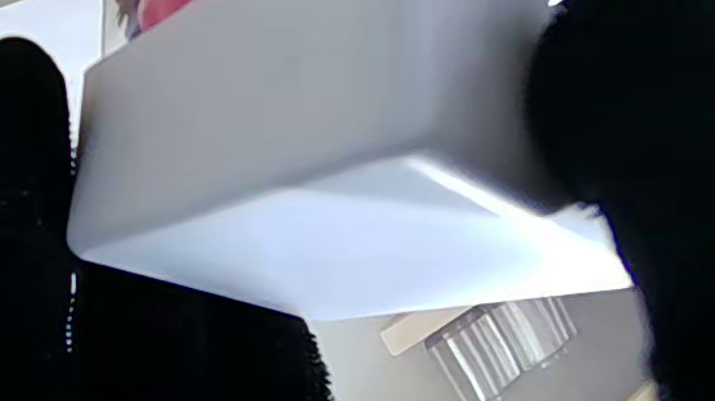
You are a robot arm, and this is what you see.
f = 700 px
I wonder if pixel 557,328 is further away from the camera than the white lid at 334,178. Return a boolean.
True
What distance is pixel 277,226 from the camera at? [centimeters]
Roughly 8.4 cm
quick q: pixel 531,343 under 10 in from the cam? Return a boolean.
False
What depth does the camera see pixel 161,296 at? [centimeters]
Roughly 10.5 cm
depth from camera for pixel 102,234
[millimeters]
Roughly 91 mm
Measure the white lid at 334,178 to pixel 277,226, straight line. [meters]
Roughly 0.015 m
